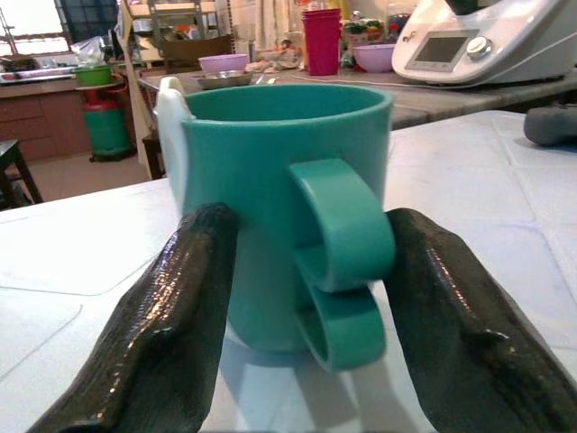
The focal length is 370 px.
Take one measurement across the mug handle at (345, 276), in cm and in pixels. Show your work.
Physical size ≈ 5.1 cm
Edges: (339, 160), (350, 368)
Size in the image = sqrt((350 - 339)^2 + (368 - 160)^2) = 208 px
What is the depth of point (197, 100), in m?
0.159
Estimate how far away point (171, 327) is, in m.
0.059
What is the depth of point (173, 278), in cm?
6.6
